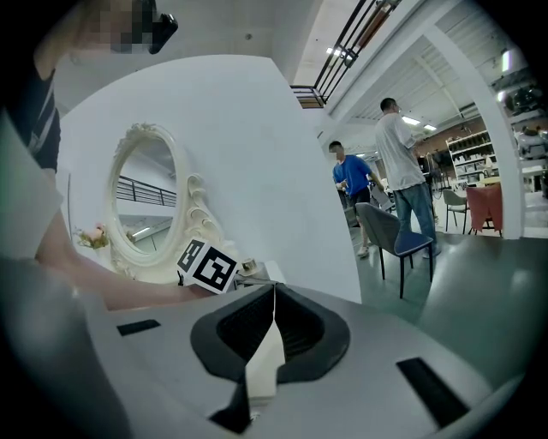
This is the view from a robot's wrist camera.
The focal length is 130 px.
Question: Length of the straight line joining the point at (354, 123) and the point at (301, 284)?
(A) 445.7 inches
(B) 243.1 inches
(C) 132.6 inches
(D) 817.1 inches
Answer: (C) 132.6 inches

Question: The point at (354, 123) and the point at (276, 176): which of them is farther from the lens?
(A) the point at (276, 176)
(B) the point at (354, 123)
Answer: (B) the point at (354, 123)

Question: Which lies at the greater depth: the point at (373, 304) or the point at (261, 147)?
(A) the point at (373, 304)
(B) the point at (261, 147)
Answer: (A) the point at (373, 304)

